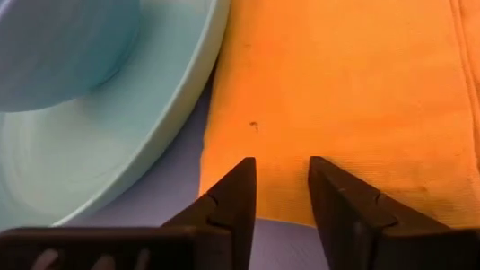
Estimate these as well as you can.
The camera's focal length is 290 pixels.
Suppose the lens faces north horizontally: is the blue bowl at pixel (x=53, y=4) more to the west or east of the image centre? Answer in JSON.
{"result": "west"}
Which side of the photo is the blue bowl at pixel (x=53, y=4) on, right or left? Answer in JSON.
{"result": "left"}
